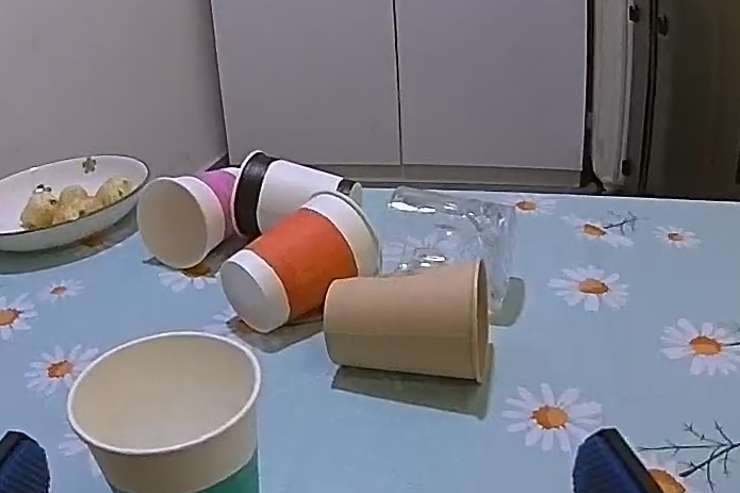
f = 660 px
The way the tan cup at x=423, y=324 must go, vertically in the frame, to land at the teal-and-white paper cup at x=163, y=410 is down.
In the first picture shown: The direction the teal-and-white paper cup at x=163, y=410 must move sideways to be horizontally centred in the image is right.
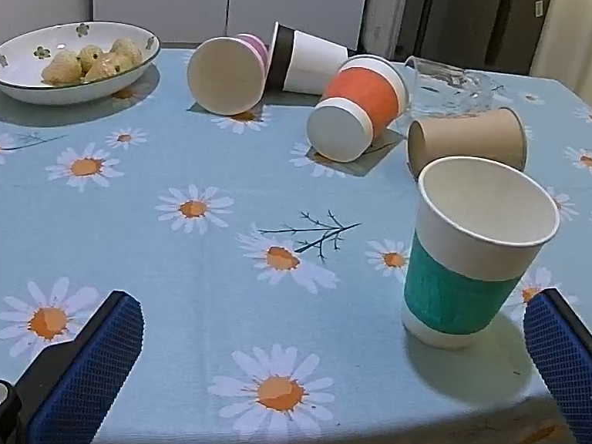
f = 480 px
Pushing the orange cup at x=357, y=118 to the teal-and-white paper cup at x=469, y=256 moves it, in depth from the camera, closer
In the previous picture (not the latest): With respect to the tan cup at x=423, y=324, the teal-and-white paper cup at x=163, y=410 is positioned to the left in the frame.
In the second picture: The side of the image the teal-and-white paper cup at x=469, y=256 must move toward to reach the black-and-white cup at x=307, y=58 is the left.
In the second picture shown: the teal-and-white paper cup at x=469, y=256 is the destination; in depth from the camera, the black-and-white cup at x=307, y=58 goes closer
